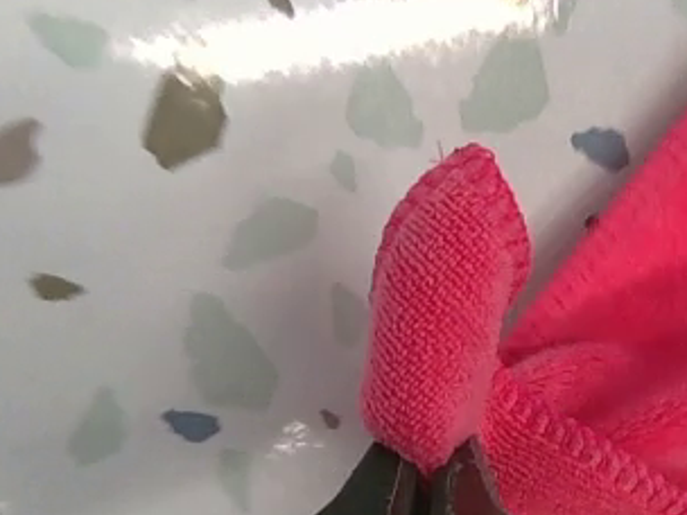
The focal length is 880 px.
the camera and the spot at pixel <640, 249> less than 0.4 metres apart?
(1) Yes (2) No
(1) Yes
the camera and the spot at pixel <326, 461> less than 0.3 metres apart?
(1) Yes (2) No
(1) Yes
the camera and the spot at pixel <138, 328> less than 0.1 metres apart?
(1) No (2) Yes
(1) No
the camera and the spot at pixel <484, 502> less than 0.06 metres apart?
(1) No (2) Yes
(1) No
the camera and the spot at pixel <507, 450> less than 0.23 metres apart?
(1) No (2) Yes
(2) Yes
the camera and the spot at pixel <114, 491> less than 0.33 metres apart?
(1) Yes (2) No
(1) Yes
